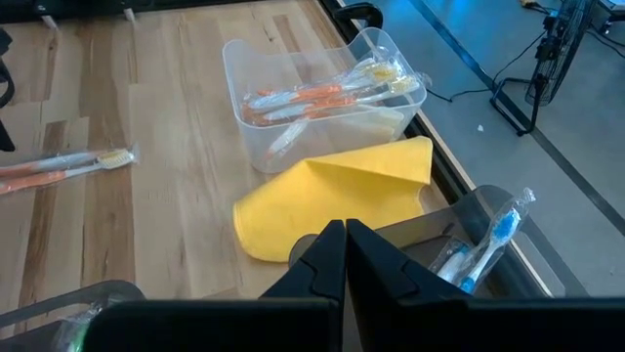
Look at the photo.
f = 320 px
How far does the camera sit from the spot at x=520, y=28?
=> 241.3cm
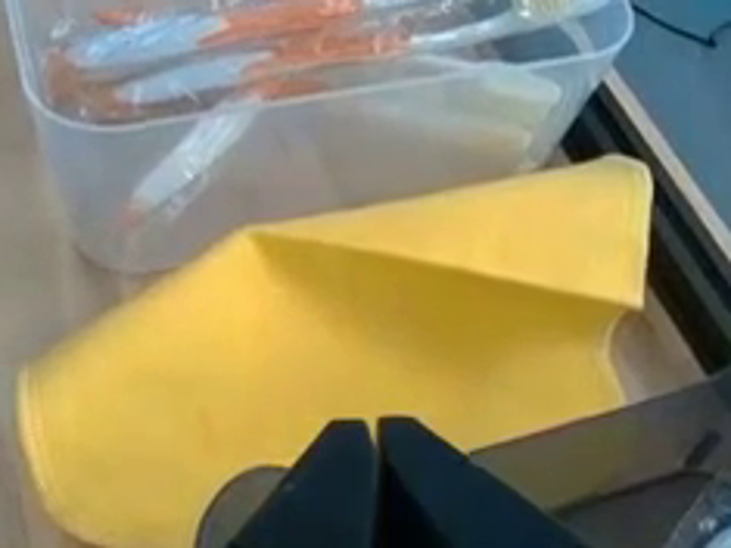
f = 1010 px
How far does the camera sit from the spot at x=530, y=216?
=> 33.6cm
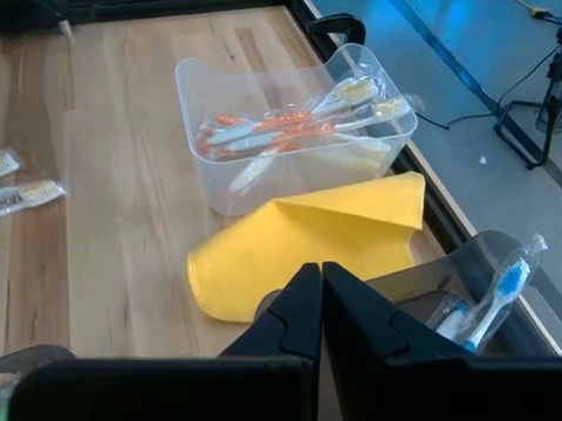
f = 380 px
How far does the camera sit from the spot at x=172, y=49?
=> 50.1cm
